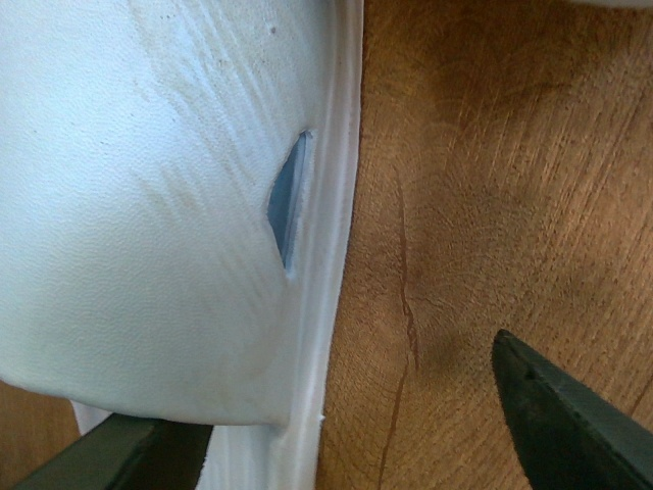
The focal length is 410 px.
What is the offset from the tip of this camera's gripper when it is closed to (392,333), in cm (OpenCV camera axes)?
(1.1, 0.2, 2.0)

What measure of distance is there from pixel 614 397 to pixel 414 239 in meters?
0.067

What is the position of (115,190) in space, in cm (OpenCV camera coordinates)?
(-3.3, -0.9, 6.4)

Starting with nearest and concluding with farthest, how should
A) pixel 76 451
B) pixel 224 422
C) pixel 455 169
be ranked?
pixel 76 451 < pixel 224 422 < pixel 455 169

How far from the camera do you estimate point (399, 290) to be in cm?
11.6

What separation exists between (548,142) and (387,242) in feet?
0.151

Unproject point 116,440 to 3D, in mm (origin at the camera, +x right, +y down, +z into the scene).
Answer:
(-33, 30, 62)

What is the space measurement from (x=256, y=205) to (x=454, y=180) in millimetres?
53

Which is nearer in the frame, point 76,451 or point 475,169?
point 76,451

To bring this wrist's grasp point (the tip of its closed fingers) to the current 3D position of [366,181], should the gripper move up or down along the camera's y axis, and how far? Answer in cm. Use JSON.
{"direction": "up", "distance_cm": 4.1}

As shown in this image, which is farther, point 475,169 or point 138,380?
point 475,169

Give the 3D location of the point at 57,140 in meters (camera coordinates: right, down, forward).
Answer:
(-0.042, -0.017, 0.063)

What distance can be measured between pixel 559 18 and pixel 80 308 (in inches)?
4.35

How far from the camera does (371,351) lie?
12.3 cm

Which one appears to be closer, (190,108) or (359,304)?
(190,108)

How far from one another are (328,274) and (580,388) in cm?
6.6

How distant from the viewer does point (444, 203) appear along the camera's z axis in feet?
0.348

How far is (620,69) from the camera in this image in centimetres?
8.8

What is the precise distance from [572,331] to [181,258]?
0.322 ft

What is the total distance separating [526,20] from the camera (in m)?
0.090

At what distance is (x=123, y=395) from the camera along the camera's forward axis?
2.60 inches

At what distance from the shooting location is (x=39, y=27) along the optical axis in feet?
0.210

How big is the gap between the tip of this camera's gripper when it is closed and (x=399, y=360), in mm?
28

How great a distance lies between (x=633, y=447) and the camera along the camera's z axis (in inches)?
2.53

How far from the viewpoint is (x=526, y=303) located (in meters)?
0.106

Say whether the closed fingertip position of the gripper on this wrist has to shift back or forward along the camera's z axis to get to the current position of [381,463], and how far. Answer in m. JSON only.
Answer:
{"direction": "forward", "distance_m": 0.033}

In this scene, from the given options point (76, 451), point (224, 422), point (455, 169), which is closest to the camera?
point (76, 451)
